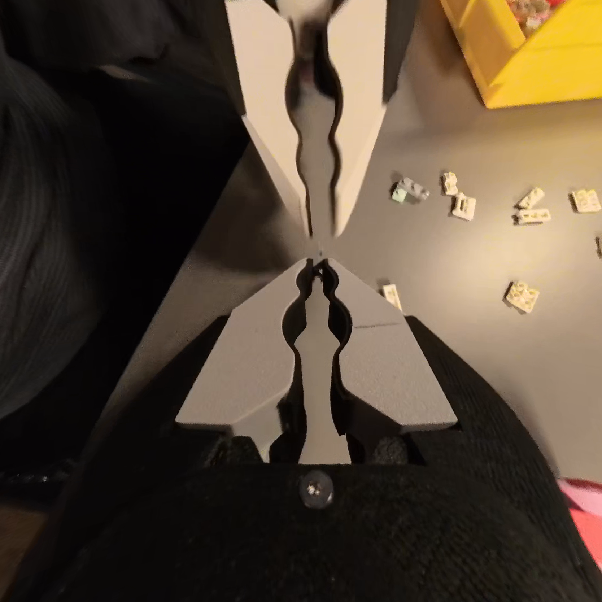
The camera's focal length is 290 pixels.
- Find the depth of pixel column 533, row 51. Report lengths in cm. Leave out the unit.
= 16.8
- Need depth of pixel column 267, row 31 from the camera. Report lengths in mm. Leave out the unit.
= 116
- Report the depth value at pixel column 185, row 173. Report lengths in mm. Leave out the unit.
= 283
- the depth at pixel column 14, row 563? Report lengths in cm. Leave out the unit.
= 73.2
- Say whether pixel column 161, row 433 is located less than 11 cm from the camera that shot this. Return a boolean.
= True
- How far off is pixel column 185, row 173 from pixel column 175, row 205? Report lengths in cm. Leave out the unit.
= 3.2
